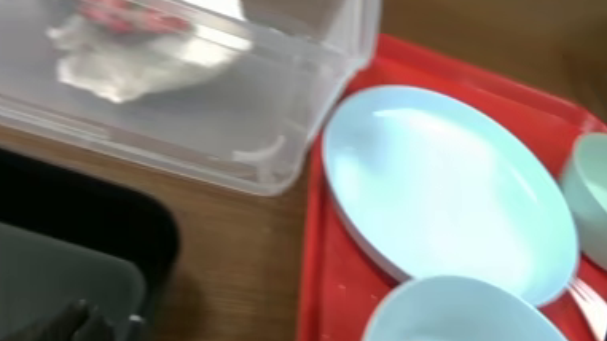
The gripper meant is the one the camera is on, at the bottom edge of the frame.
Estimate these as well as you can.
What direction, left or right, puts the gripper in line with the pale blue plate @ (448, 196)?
right

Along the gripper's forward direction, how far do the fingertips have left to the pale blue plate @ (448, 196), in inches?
9.4 inches

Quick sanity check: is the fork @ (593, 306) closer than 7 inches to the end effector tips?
nope

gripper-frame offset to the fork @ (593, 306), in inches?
right 5.9 inches, then down 6.5 inches, then forward 7.0 inches

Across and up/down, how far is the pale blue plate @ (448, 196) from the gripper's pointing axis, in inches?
right 2.5 inches, then down 4.7 inches

